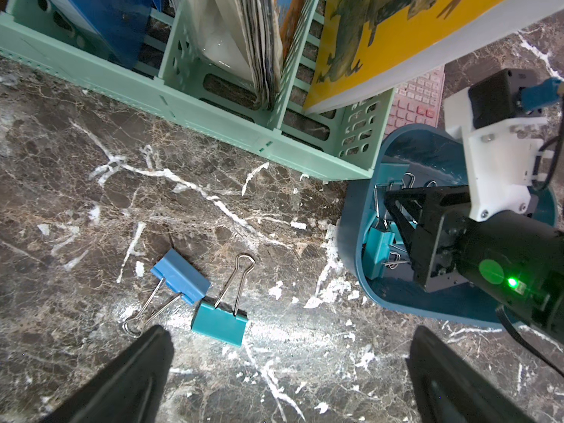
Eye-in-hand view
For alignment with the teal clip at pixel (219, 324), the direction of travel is left.
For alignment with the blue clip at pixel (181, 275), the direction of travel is left.
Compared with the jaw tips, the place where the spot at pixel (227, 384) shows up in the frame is lower.
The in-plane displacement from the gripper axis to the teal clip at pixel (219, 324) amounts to 0.066 m to the left and 0.130 m down.
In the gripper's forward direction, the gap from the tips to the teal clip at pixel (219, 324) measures 0.106 m.
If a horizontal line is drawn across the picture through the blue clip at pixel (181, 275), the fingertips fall below it.
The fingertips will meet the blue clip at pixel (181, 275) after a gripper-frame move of 0.096 m to the left, 0.077 m down and 0.112 m forward.
